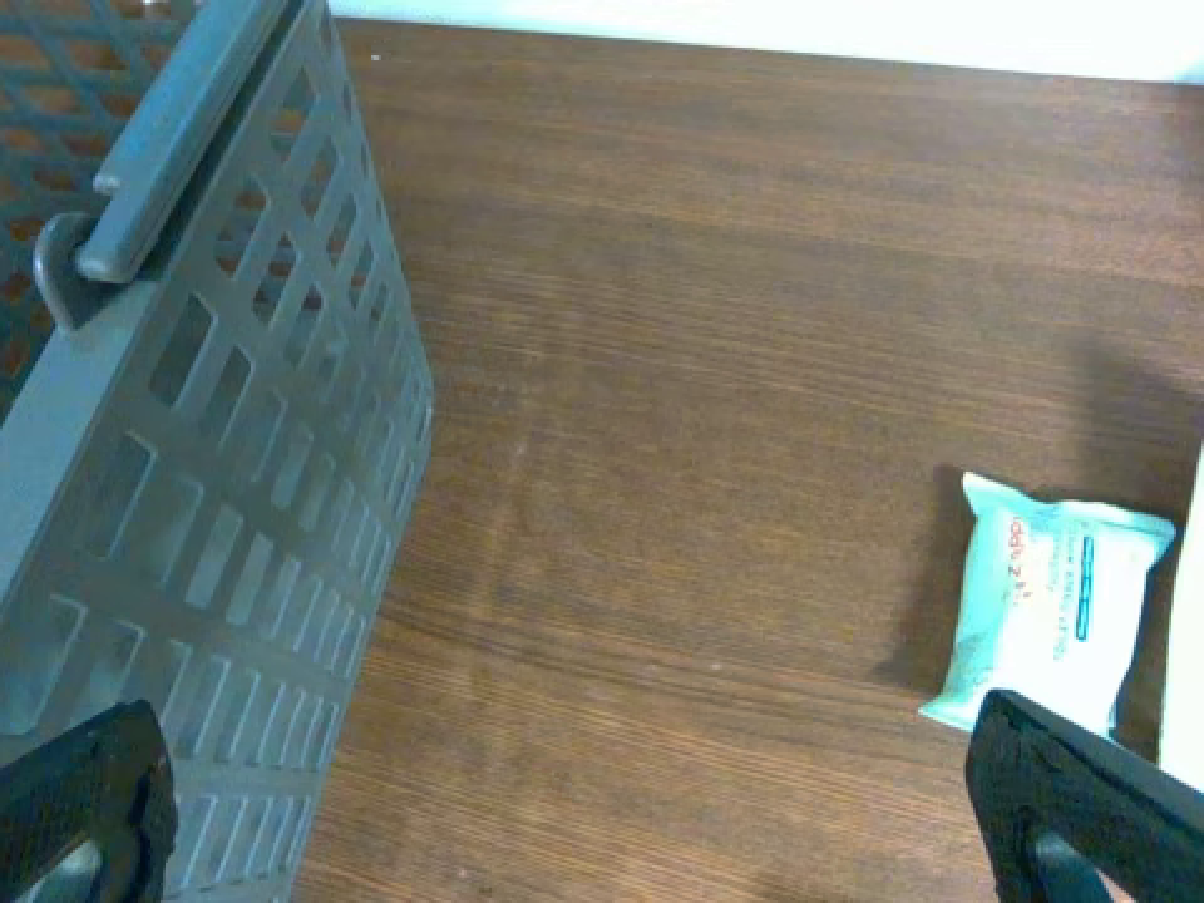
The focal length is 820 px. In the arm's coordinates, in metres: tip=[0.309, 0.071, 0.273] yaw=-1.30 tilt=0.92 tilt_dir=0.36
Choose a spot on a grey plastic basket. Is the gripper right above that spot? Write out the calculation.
Grey plastic basket: at (161, 563)
Going straight down, the gripper lands at: (647, 822)
Gap right in the picture ≈ -0.099 m
Gap up in the picture ≈ 0.046 m
Picture right, in the arm's axes = (cos(yaw), sin(yaw)) = (cos(-1.30), sin(-1.30)) = (0.267, -0.964)
Picture up, in the arm's axes = (-sin(yaw), cos(yaw)) = (0.964, 0.267)
Move = gap right * picture right + gap up * picture up = -0.099 * (0.267, -0.964) + 0.046 * (0.964, 0.267) = (0.018, 0.108) m
Target = tip + move = (0.309, 0.071) + (0.018, 0.108) = (0.327, 0.179) m
Length of the move = sqrt(0.018^2 + 0.108^2) = 0.109 m
Lined up (within 0.02 m)? 0.109 >= 0.02, so no
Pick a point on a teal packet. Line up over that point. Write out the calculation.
Teal packet: at (1064, 555)
Going straight down, the gripper lands at: (647, 822)
Gap right in the picture ≈ 0.179 m
Gap up in the picture ≈ 0.101 m
Picture right, in the arm's axes = (cos(yaw), sin(yaw)) = (cos(-1.30), sin(-1.30)) = (0.267, -0.964)
Picture up, in the arm's axes = (-sin(yaw), cos(yaw)) = (0.964, 0.267)
Move = gap right * picture right + gap up * picture up = 0.179 * (0.267, -0.964) + 0.101 * (0.964, 0.267) = (0.145, -0.146) m
Target = tip + move = (0.309, 0.071) + (0.145, -0.146) = (0.454, -0.075) m
Length of the move = sqrt(0.145^2 + (-0.146)^2) = 0.206 m
Lined up to begin with (within 0.02 m)? 0.206 >= 0.02, so no
